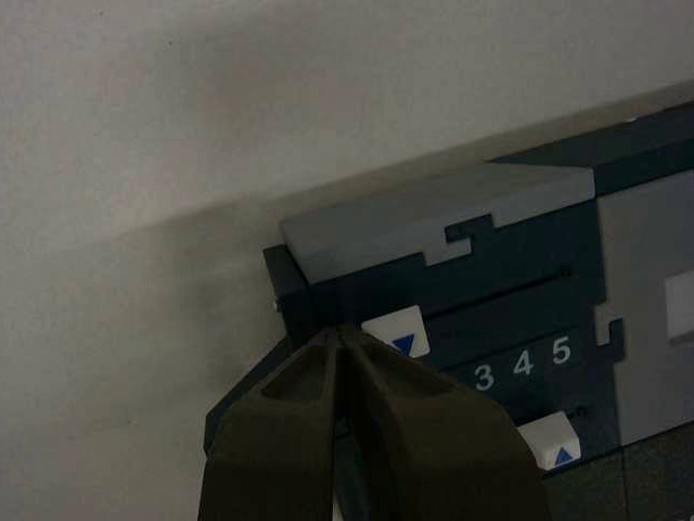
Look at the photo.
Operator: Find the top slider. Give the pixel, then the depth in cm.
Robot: (397, 331), 14 cm
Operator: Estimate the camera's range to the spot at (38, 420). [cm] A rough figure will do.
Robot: around 22 cm
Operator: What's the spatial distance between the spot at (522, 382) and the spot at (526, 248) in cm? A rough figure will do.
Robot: around 5 cm
